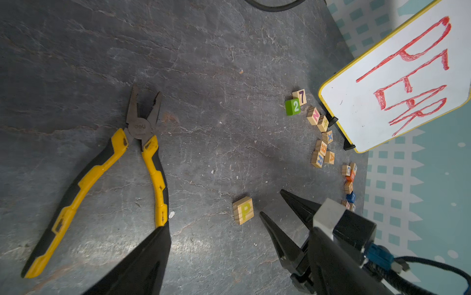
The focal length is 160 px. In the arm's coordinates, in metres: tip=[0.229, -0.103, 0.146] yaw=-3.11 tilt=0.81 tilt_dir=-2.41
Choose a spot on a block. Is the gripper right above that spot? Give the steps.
Block: at (330, 157)
Where the gripper would land: (167, 189)
Gap right in the image ≈ 0.414 m
Gap up in the image ≈ 0.019 m
Image right, in the arm's axes = (cos(yaw), sin(yaw)) = (cos(-3.11), sin(-3.11)) = (-1.000, -0.032)
Image up, in the arm's axes = (-sin(yaw), cos(yaw)) = (0.032, -1.000)
Move = gap right × image right + gap up × image up = 0.414 × (-1.000, -0.032) + 0.019 × (0.032, -1.000) = (-0.413, -0.032) m
New position = tip + move = (0.229, -0.103) + (-0.413, -0.032) = (-0.184, -0.135) m
Distance to move = √((-0.413)² + (-0.032)²) = 0.414 m
Lined up (within 0.02 m)? 0.414 ≥ 0.02, so no
